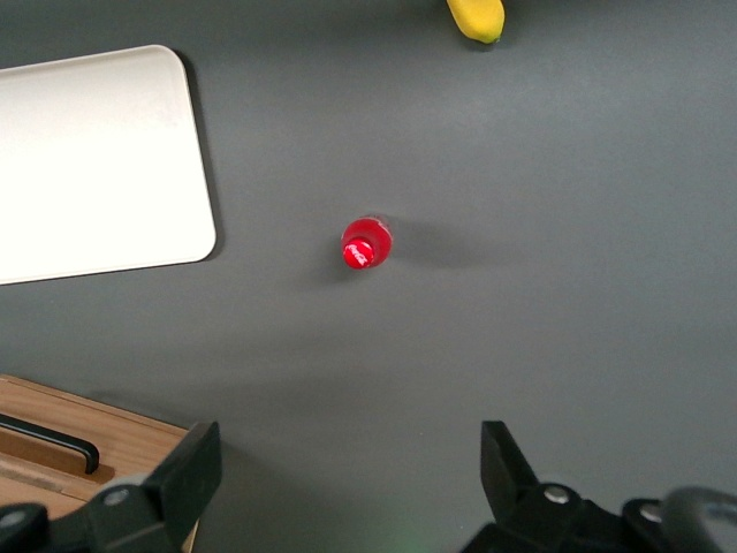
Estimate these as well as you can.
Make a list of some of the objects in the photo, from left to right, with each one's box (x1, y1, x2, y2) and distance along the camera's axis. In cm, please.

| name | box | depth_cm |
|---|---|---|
| white tray | [0, 46, 215, 283] | 57.2 |
| wooden drawer box | [0, 376, 187, 518] | 59.4 |
| red bottle | [341, 214, 393, 270] | 40.0 |

